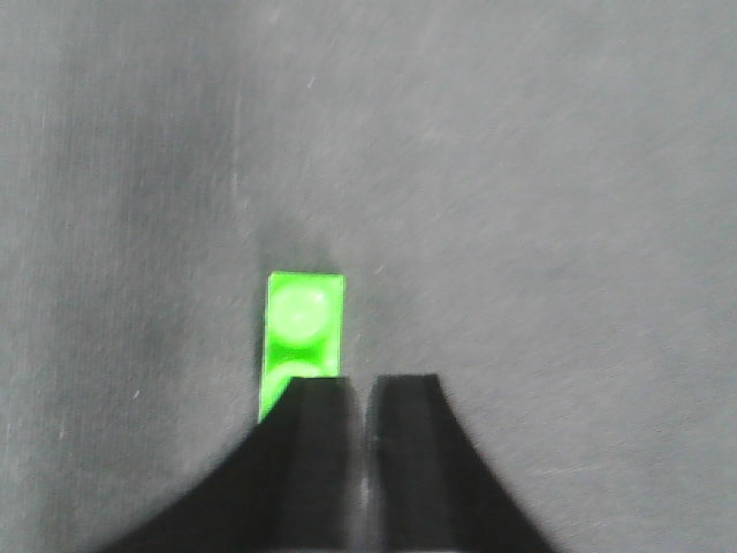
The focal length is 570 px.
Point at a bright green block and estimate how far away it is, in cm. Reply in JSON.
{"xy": [303, 300], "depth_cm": 22.7}
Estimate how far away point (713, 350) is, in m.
0.274
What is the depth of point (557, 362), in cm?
27.3
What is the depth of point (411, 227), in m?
0.276
